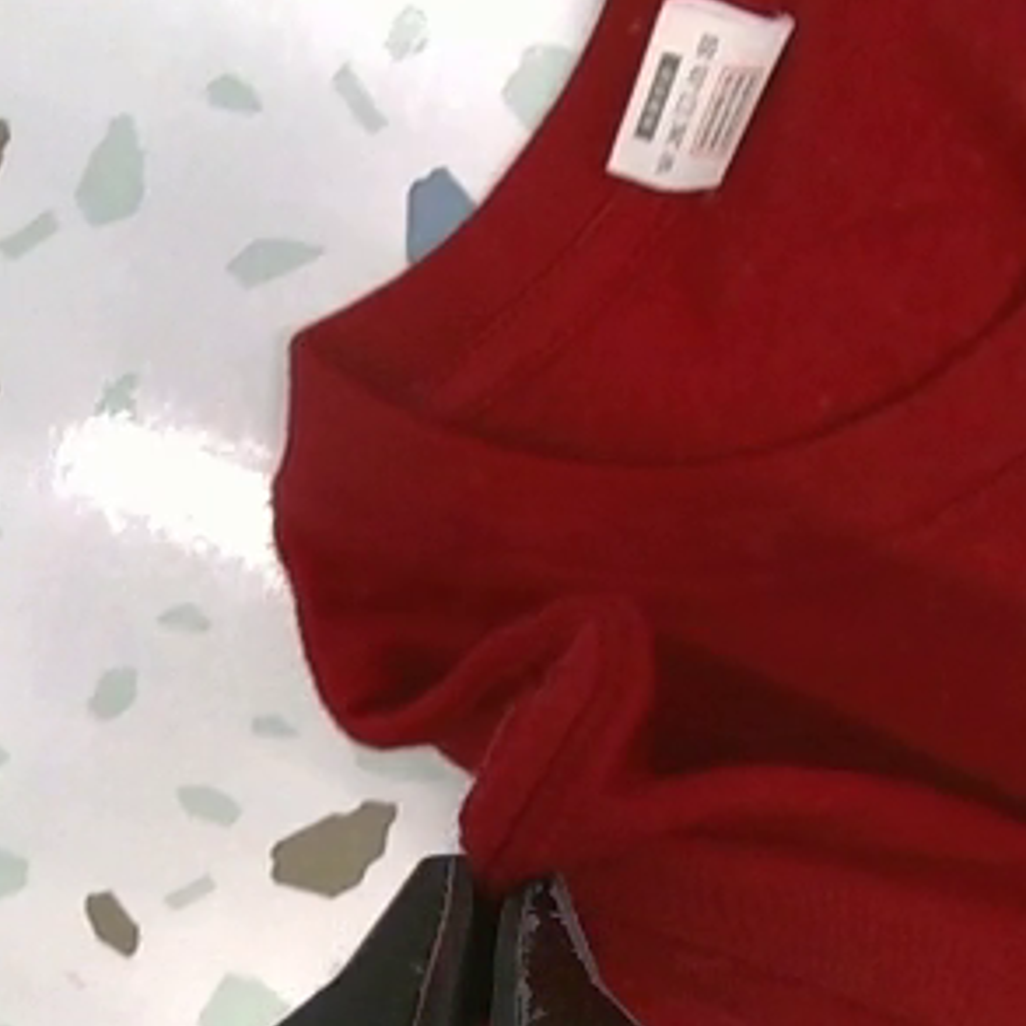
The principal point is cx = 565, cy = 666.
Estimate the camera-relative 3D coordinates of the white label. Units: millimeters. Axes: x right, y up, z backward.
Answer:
(21, 88, -197)
